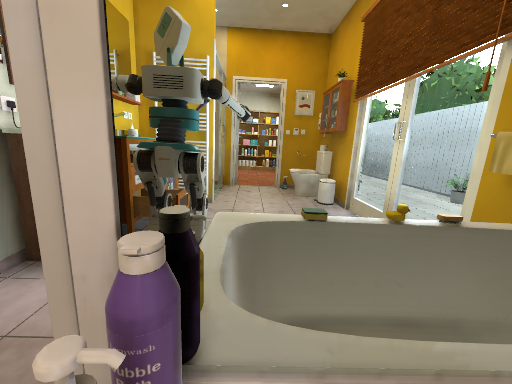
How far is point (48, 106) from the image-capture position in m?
0.21

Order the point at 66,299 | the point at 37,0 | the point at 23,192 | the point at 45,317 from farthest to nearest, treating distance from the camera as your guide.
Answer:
the point at 23,192 → the point at 45,317 → the point at 66,299 → the point at 37,0

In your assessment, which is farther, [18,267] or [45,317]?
[18,267]

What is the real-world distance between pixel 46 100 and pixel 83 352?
0.22 metres

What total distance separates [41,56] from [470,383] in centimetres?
58.3

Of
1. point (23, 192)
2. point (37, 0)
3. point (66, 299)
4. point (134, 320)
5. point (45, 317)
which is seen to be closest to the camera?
point (134, 320)

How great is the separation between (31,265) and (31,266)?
1.6 cm

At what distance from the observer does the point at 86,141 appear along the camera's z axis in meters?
0.21

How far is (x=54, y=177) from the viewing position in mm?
224

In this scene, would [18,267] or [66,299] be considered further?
[18,267]

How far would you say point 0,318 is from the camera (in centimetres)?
102.3

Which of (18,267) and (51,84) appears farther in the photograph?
(18,267)

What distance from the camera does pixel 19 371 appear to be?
0.80 meters

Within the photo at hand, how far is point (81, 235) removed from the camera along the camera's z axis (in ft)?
0.74

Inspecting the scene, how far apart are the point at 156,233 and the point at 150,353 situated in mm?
96

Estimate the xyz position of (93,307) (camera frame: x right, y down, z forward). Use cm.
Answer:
(-17.6, 12.5, 24.2)

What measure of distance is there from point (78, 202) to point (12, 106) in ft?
5.89

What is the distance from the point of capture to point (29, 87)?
0.679 ft

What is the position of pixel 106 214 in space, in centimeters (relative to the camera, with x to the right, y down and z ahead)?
(-14.8, 2.2, 22.2)

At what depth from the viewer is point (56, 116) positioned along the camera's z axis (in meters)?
0.20

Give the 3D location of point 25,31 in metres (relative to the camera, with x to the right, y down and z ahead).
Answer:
(-0.203, -0.141, 0.198)

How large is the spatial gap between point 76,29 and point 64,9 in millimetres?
16

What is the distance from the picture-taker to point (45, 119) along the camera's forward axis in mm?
213
